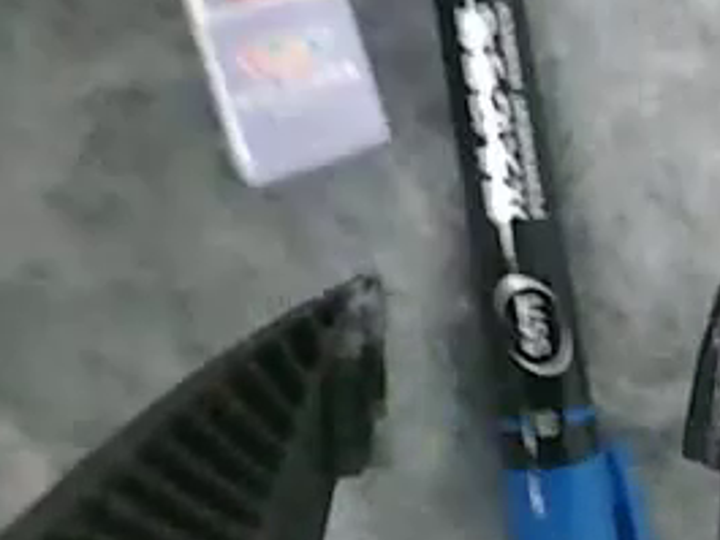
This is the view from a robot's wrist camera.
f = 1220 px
Input: Could you estimate how far the blue marker at (x=493, y=126) is from the camera?
Output: Around 13.7 centimetres.
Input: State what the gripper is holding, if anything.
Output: Nothing visible
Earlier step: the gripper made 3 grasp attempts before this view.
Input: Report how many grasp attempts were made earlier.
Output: The gripper made 3 grasp attempts earlier.
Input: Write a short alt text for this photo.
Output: A black and blue pen-like object and a pale rectangular block lie on a mottled grey surface near a black ribbed gripper finger.
Input: distance from camera to point (x=672, y=69)?
Output: The depth is 14.4 centimetres.
Input: How far off is the small eraser at (x=262, y=1) from whoever took this picture?
Output: About 13.1 centimetres from the camera.
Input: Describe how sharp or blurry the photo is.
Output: Blurry and low in detail
